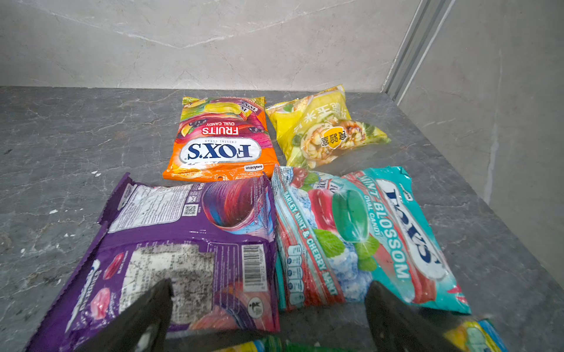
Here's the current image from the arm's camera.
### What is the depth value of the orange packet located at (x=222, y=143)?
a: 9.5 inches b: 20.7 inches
a

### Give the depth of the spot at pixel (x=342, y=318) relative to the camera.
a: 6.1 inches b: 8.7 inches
a

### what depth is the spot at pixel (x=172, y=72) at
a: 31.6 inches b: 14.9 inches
b

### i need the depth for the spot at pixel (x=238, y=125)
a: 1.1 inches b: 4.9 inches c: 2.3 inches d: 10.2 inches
d

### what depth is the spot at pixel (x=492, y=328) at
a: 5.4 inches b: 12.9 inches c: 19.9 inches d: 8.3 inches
a

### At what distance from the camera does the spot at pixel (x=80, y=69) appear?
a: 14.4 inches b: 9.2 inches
a

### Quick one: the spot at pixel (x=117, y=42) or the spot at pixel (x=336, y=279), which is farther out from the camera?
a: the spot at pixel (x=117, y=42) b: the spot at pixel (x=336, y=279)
a

